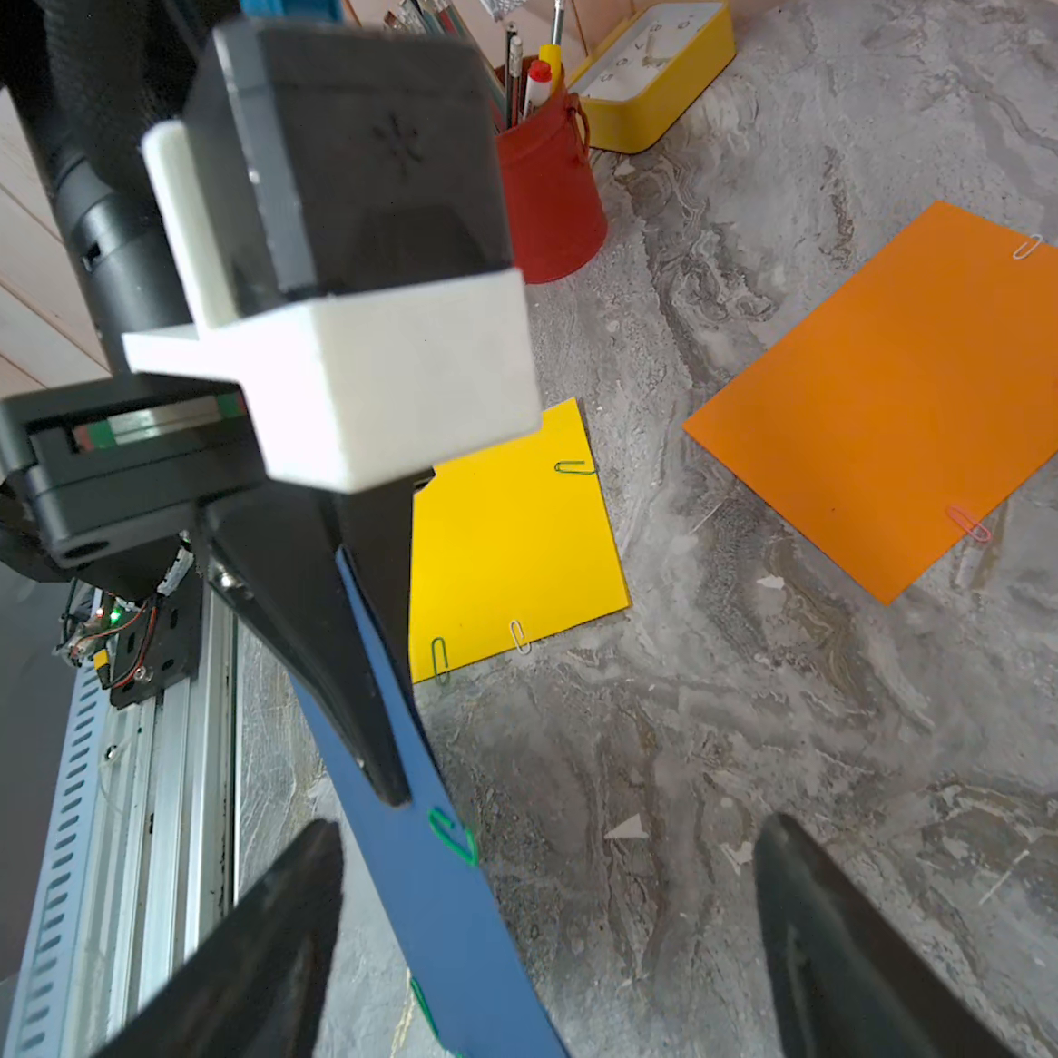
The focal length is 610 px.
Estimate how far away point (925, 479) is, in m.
0.310
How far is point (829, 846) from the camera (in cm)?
25.2
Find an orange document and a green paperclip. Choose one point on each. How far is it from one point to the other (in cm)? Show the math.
Orange document: at (978, 341), depth ≈ 33.5 cm
Green paperclip: at (445, 825), depth ≈ 14.4 cm
Offset across the image ≈ 30.3 cm
Depth offset = 33.5 - 14.4 = 19.1 cm
Total distance = sqrt(offset across the image^2 + depth offset^2) = sqrt(30.3^2 + 19.1^2) = 35.8 cm
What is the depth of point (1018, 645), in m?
0.261
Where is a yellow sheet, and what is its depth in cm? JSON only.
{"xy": [512, 530], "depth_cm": 39.2}
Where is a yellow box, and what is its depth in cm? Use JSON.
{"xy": [657, 62], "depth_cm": 52.7}
